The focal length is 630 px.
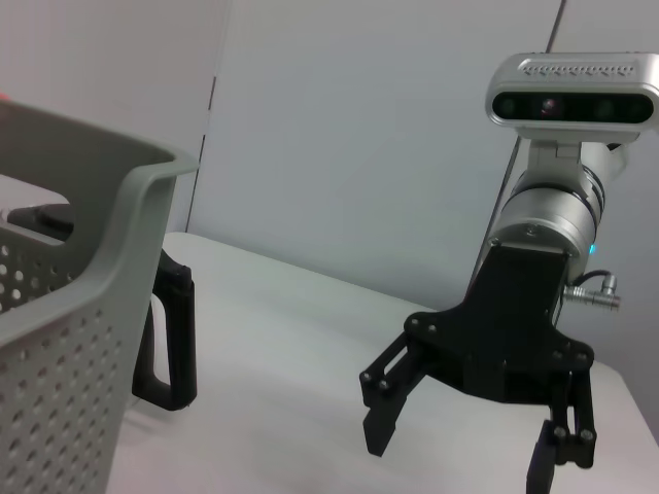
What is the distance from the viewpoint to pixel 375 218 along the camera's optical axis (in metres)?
0.777

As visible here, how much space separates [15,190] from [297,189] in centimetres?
34.7

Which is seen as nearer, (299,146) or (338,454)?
(338,454)

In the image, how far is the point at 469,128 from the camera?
0.732 m

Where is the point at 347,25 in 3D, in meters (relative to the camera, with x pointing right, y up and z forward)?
(0.029, 0.264, 0.735)

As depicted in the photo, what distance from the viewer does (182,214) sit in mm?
816

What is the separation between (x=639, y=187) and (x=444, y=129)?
22.6 cm

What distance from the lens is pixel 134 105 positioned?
64.5cm

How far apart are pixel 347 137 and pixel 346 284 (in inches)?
7.14

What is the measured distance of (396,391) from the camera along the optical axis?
1.025 feet

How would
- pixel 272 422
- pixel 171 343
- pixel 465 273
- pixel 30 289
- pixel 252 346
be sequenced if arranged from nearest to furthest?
pixel 30 289, pixel 171 343, pixel 272 422, pixel 252 346, pixel 465 273

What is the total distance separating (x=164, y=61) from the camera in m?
0.673

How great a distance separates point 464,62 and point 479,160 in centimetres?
11.2

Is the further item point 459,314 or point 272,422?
point 272,422

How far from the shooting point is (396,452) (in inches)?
17.58

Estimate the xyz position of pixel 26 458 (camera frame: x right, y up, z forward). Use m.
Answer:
(-0.094, -0.066, 0.201)

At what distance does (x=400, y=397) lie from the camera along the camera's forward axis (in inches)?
12.40
